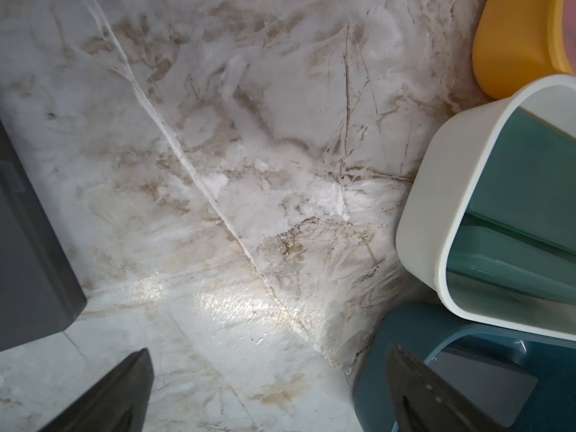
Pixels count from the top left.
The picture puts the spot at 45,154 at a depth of 0.151 m.
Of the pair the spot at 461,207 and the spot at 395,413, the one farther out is the spot at 461,207.
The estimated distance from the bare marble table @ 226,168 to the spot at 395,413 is 0.164 m.
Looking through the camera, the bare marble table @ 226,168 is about 0.186 m away.
